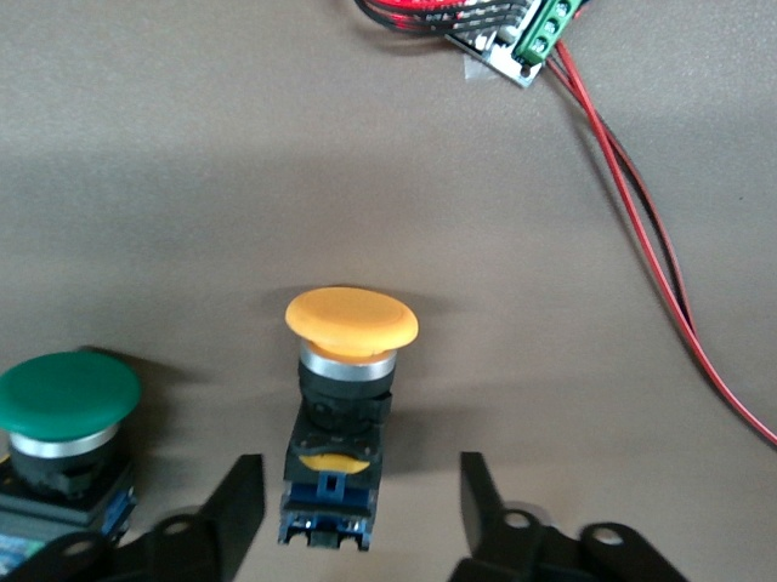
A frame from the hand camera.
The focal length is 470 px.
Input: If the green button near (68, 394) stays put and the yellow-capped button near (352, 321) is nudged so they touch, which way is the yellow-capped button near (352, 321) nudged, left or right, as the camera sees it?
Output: Left
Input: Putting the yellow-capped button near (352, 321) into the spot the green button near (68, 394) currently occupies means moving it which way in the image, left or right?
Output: Left
